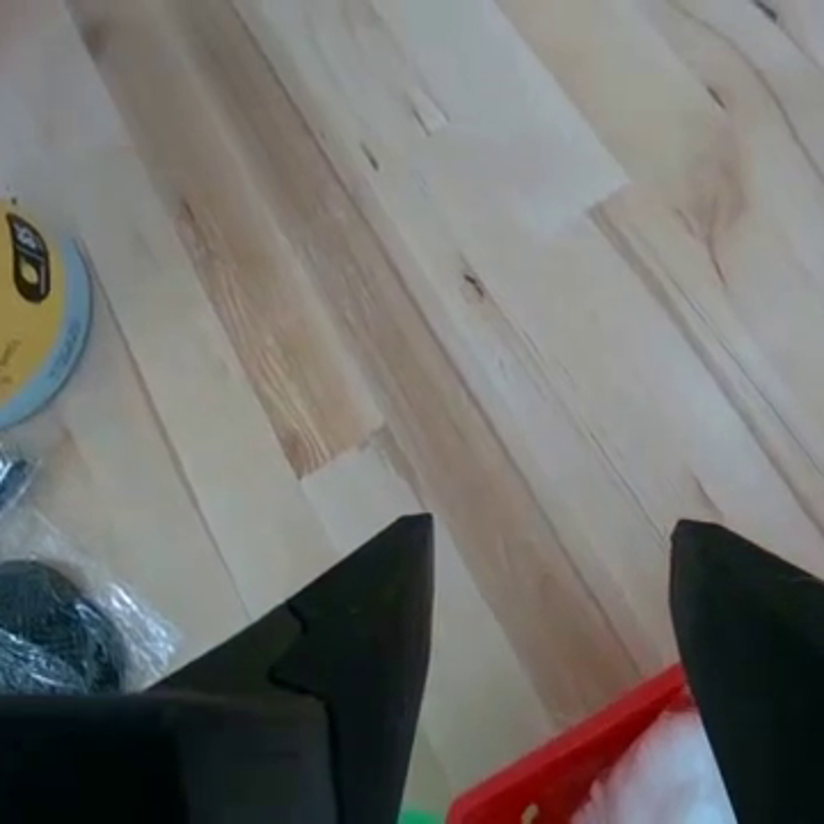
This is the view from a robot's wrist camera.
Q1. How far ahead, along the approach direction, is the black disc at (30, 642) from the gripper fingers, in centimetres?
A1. 15.5 centimetres.

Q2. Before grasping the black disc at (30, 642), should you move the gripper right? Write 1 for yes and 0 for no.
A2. 0

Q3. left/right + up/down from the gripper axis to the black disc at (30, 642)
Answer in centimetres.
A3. Left by 19.5 centimetres; down by 13.8 centimetres.

